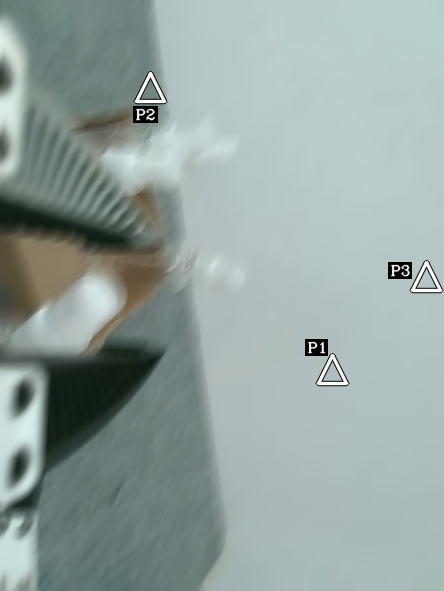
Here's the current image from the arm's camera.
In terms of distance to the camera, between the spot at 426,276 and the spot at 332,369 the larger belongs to the spot at 332,369.
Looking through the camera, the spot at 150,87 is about 0.535 metres away.
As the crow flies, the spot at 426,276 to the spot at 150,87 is 0.413 metres.
